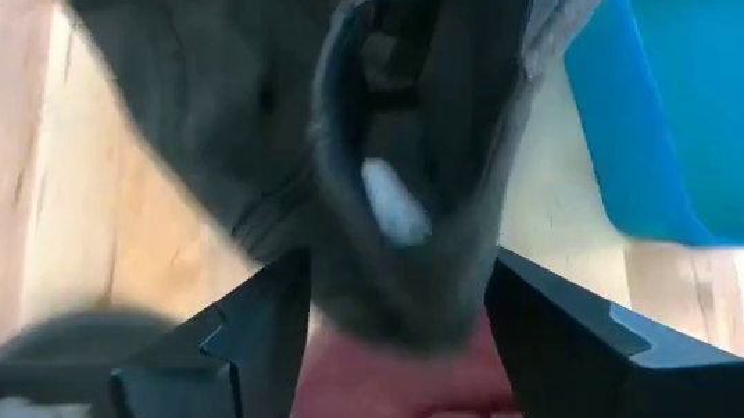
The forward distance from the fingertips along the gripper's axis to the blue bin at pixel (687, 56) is 17cm.
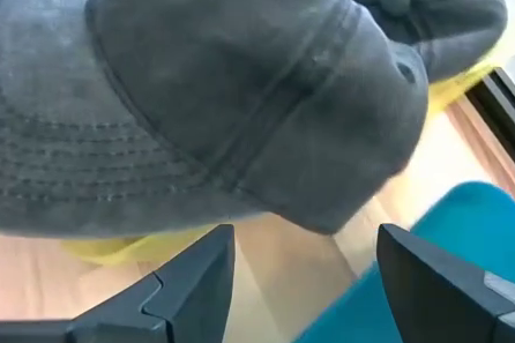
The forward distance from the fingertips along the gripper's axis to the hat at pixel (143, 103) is 4cm.
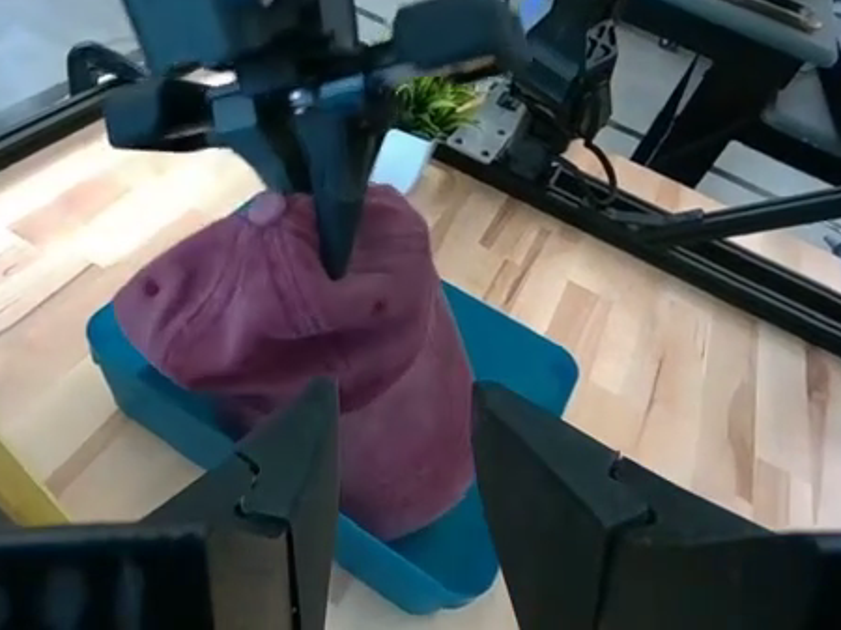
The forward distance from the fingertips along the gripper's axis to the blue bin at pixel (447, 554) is 18cm.
